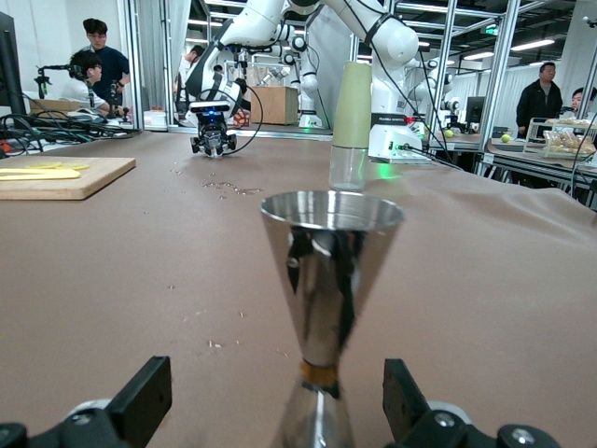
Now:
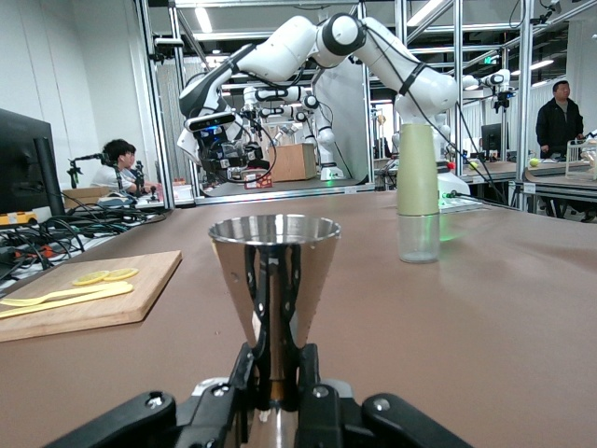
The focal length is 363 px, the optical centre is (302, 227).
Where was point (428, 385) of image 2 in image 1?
hidden
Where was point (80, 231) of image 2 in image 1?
[42, 135]
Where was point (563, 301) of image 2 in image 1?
[439, 223]
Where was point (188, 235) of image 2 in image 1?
[149, 151]
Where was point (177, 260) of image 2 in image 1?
[130, 165]
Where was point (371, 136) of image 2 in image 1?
hidden
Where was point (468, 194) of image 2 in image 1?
[420, 149]
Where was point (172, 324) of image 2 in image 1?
[109, 204]
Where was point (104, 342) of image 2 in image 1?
[46, 208]
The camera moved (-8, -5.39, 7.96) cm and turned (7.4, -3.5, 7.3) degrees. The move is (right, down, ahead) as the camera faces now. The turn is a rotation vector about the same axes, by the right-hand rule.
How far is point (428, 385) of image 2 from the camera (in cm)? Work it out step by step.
Match in image 1: hidden, so can't triangulate
Estimated depth ≈ 29.3 cm
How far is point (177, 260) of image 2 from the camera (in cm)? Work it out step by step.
Match in image 1: (130, 165)
Lens distortion: small
Without the rotation = (130, 165) rotated by (-7.4, 3.5, -7.3) degrees = (155, 233)
Disparity in y = 233 − 260 = -27 px
Pixels from centre = 233 − 227 = 6 px
Depth = (focal length × move down − pixels from centre × move ahead) ÷ disparity = (363 × (-5.39) − 6 × 7.96) ÷ (-27) = (-1956.57 − 47.76) ÷ (-27) = -2004.33 ÷ (-27) = 74.2 cm
